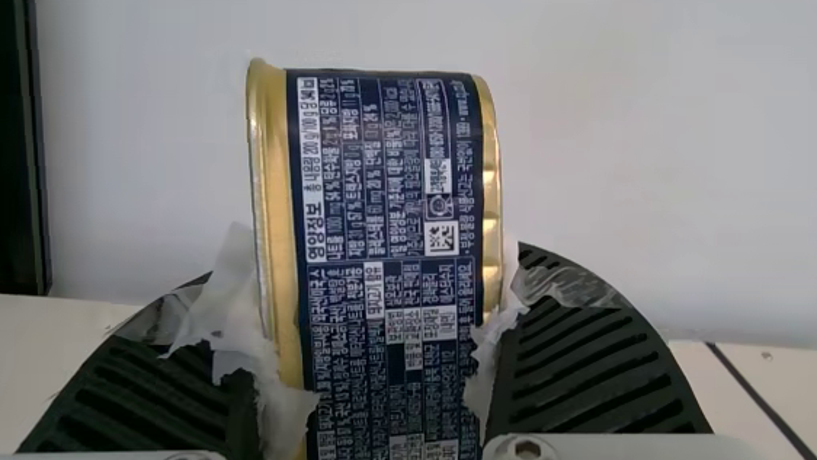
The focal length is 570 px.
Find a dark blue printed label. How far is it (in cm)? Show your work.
Location: (385, 143)
Endpoints: (298, 280), (480, 280)
Size in the image = 480 - 298 = 182 px
Real size ≈ 3.4 cm
Distance from the camera = focal length * real size / size in the image = 570 * 3.4 / 182 = 10.6 cm
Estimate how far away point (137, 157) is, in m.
0.475
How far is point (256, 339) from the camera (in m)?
0.100
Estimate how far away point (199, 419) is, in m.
0.082
